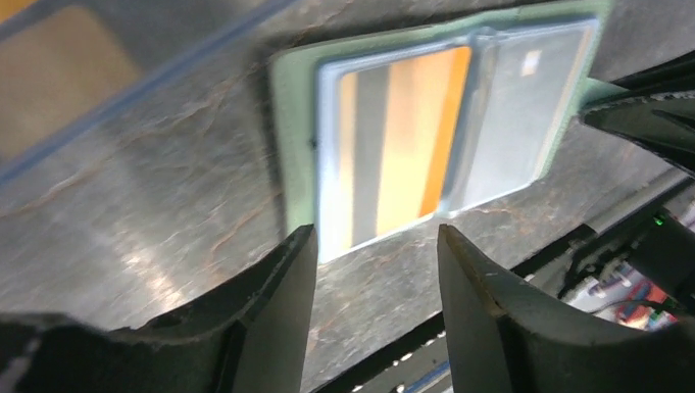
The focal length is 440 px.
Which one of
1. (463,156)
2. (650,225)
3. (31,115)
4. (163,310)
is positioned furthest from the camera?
(650,225)

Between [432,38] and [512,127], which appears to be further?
[512,127]

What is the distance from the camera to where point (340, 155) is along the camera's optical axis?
0.542 feet

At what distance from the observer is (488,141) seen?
0.201 metres

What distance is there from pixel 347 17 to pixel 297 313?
0.089m

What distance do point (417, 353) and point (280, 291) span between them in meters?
0.268

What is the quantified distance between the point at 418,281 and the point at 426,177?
91mm

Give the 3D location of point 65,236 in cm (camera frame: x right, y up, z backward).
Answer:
(-8.3, -1.2, -13.8)

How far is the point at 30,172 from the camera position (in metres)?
0.121

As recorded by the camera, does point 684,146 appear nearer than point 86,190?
No

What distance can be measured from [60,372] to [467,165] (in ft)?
0.619

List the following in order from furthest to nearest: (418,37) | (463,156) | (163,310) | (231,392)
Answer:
1. (463,156)
2. (163,310)
3. (418,37)
4. (231,392)

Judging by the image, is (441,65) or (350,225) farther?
(350,225)

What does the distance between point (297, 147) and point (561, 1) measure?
12.9cm

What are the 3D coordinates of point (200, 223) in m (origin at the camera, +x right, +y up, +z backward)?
(-0.051, -0.009, -0.159)

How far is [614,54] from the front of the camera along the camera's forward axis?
0.731 feet

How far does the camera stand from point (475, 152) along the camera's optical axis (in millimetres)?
202

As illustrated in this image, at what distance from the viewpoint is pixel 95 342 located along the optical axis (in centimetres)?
4.2

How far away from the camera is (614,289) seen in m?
0.516

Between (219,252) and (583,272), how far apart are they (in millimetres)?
357

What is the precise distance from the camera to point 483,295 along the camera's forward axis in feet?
0.284

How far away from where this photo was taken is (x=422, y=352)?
336mm

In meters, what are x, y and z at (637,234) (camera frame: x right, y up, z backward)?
(0.279, -0.037, -0.404)
